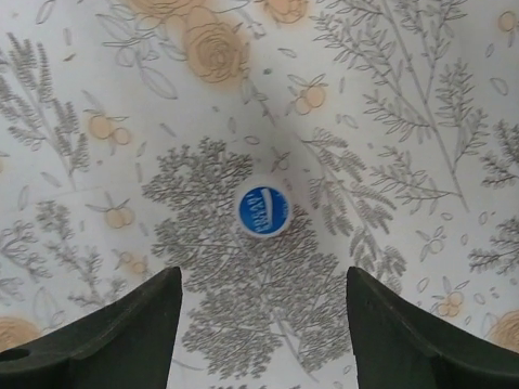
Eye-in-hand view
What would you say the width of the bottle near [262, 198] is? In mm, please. 28 mm.
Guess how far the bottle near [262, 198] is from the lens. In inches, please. 8.2 in.
